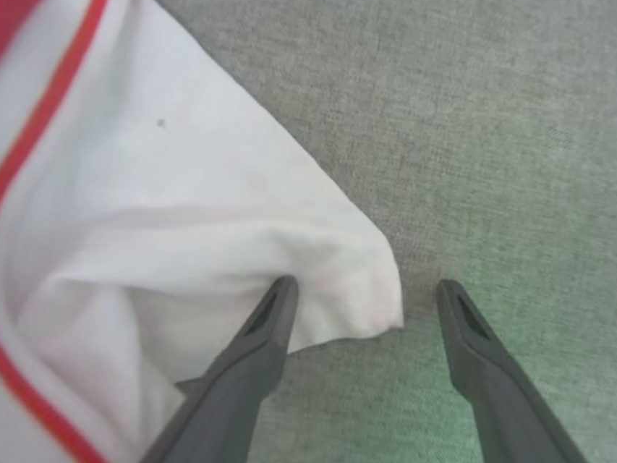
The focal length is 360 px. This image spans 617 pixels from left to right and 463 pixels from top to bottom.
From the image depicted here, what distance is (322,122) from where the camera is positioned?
11.5 centimetres

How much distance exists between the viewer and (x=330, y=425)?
11.6 cm

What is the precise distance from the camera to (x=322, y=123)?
11.5 centimetres

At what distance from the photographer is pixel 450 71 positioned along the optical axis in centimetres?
11.4

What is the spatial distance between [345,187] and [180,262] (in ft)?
0.17

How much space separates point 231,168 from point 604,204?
0.422 feet

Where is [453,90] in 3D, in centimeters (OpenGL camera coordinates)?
(4.8, 4.8, -11.4)

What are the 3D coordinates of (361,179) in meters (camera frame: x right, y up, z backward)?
(0.017, 0.017, -0.114)

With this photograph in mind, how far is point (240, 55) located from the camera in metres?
0.12

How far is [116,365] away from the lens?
0.10 metres

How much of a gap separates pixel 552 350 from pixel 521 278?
2.9 centimetres

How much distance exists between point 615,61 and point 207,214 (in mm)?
152

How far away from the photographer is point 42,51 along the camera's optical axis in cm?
10.8

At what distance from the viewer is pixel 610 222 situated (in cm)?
11.4

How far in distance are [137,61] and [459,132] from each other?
0.338 feet

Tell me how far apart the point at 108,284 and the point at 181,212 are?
27 millimetres

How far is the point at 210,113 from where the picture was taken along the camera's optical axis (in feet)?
0.37

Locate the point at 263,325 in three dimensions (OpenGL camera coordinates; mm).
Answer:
(-11, -24, -94)
